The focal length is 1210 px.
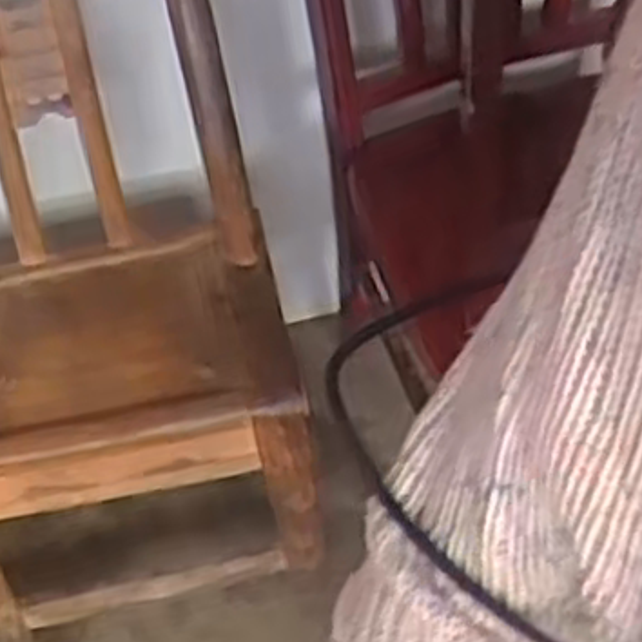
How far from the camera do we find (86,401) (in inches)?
47.93

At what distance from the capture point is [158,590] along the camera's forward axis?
138.5 centimetres

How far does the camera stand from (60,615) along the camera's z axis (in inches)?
54.65

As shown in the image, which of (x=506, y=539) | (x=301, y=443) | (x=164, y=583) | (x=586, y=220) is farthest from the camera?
(x=164, y=583)

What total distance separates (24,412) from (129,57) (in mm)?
451

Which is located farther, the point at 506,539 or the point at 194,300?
the point at 194,300

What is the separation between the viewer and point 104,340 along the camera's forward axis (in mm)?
1267

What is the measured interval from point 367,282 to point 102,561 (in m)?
0.491

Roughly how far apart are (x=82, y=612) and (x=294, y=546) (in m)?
0.266

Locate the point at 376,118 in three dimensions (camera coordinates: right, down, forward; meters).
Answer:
(0.061, -0.227, 1.368)

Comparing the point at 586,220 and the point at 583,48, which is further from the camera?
the point at 583,48

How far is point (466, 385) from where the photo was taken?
1.150ft

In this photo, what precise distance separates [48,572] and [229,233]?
1.685 feet

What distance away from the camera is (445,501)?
0.350 meters

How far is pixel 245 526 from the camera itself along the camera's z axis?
1555 millimetres

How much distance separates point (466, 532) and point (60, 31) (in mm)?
1032

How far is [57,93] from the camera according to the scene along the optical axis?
1259 millimetres

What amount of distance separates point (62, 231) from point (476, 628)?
1.228 metres

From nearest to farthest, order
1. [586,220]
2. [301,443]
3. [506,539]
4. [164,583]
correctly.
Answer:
[586,220]
[506,539]
[301,443]
[164,583]

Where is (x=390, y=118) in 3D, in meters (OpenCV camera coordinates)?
(0.077, -0.227, 1.375)

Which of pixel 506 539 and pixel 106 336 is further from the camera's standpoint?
pixel 106 336

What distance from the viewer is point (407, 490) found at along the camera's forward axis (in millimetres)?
362

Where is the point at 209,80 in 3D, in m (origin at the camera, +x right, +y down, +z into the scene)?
(-0.117, -0.251, 1.260)
